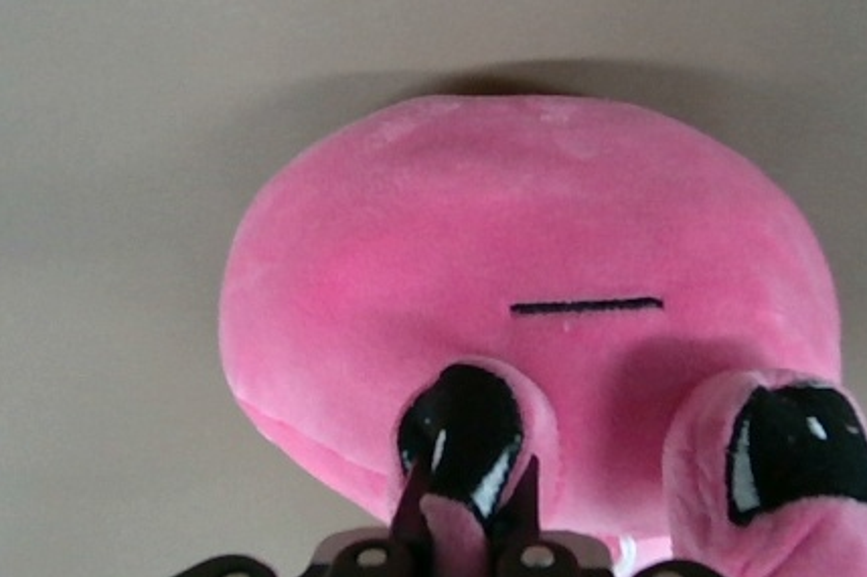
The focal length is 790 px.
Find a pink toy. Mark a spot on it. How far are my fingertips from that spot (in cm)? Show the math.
Where the fingertips would meet: at (473, 528), depth: about 16.4 cm
Pink toy: at (535, 284), depth: about 19.2 cm
Forward = object depth - fingertip depth = 19.2 - 16.4 = 2.8 cm
Right of the fingertips: about 1.3 cm
Down from the fingertips: about -4.9 cm
Straight-line distance = sqrt(forward^2 + right^2 + down^2) = sqrt(2.8^2 + 1.3^2 + (-4.9)^2) = 5.8 cm
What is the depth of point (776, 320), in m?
0.19
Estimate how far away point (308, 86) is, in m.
0.28
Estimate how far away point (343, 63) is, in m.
0.28
